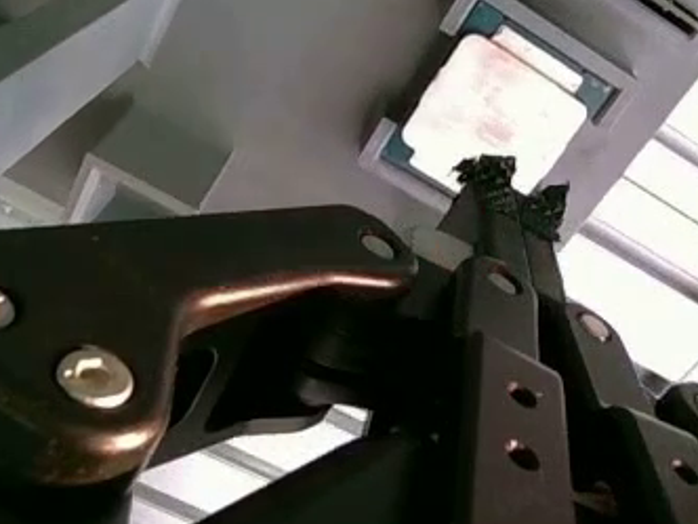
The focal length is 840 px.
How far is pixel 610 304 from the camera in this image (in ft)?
0.948

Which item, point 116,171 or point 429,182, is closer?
point 116,171

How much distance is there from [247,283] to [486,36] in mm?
156

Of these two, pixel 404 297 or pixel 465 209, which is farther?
pixel 465 209

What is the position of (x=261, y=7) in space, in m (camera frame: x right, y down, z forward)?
(-0.025, -0.073, 0.246)

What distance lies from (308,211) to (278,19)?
0.480 feet

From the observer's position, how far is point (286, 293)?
3.99 inches

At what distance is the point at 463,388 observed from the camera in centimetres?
8.9

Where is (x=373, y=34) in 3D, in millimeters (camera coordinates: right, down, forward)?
(7, -66, 245)

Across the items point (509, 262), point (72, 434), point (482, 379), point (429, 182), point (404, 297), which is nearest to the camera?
point (72, 434)

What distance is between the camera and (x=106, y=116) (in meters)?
0.268

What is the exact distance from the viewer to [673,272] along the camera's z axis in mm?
281

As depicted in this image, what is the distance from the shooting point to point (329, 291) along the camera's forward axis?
4.15 inches

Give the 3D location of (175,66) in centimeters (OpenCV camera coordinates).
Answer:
(-5.1, -5.9, 25.7)

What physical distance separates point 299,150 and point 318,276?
167 mm

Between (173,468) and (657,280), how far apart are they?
0.207 m

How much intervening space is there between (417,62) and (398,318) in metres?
0.152

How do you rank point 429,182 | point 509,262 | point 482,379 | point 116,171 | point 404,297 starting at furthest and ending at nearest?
point 429,182 > point 116,171 > point 509,262 > point 404,297 > point 482,379

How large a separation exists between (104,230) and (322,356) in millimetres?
32

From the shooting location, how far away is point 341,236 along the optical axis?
0.371 ft

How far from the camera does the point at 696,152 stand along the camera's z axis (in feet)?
0.847

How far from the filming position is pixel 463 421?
0.084 metres
